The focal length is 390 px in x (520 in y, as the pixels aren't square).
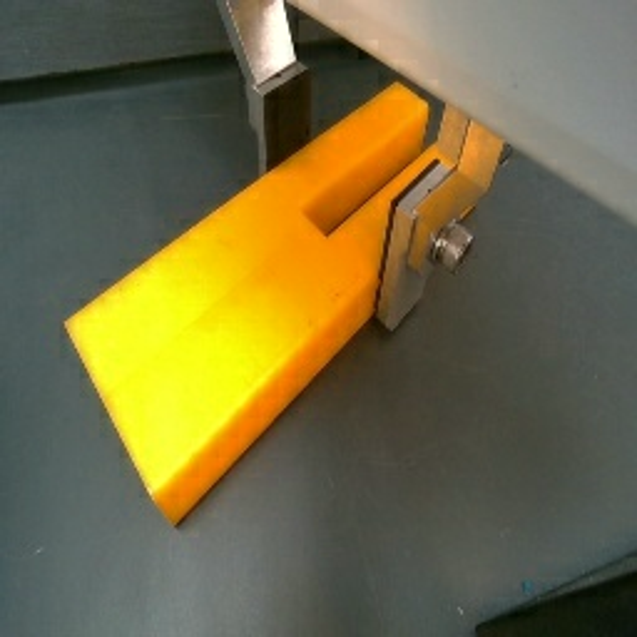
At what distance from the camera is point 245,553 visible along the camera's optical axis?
105mm

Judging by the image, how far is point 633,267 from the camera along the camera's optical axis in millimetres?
155

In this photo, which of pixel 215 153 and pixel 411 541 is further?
pixel 215 153

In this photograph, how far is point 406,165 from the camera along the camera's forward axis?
0.540ft

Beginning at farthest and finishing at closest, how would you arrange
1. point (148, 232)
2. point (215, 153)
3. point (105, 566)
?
point (215, 153) > point (148, 232) > point (105, 566)

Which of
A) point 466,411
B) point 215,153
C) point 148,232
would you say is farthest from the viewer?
point 215,153

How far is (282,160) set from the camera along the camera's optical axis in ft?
0.474

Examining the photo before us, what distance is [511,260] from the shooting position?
15.5 centimetres

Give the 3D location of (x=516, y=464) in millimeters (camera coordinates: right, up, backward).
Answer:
(63, -33, -118)

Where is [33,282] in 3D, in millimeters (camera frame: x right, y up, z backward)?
(-103, 11, -144)

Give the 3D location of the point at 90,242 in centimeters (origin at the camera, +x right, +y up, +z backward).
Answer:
(-8.7, 2.3, -15.3)

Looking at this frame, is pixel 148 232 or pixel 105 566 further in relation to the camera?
pixel 148 232

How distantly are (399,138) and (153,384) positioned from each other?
116 mm

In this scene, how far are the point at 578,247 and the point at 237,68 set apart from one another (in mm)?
177

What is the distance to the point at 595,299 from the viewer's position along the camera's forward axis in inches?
5.81

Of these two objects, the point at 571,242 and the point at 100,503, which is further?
the point at 571,242

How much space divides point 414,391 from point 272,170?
7.5cm

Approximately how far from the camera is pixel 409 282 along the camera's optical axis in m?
0.118

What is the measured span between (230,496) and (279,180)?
0.260ft

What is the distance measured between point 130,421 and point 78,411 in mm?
40

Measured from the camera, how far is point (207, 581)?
102 mm

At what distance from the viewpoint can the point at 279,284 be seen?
0.116m

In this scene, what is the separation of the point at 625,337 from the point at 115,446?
6.96 inches
